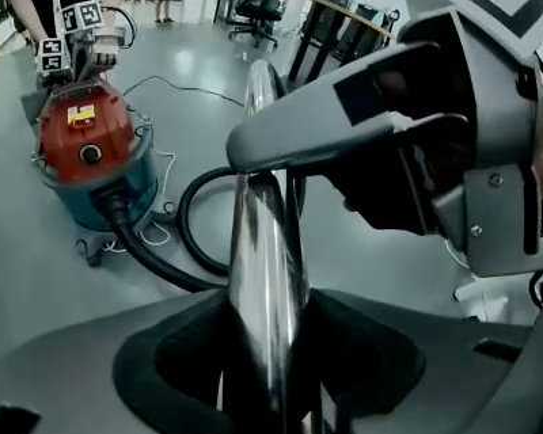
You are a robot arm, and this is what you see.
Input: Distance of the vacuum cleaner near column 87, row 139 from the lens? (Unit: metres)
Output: About 0.312 metres from the camera.
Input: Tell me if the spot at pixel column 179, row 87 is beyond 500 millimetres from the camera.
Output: Yes
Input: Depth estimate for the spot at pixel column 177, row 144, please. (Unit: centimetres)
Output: Depth: 90.6 centimetres.
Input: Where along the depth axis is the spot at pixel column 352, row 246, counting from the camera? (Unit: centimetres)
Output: 92.7 centimetres or so.
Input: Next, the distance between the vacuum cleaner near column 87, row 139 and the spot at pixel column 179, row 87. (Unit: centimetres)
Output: My estimate is 114.8 centimetres.
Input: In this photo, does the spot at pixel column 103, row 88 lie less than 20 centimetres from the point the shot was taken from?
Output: No
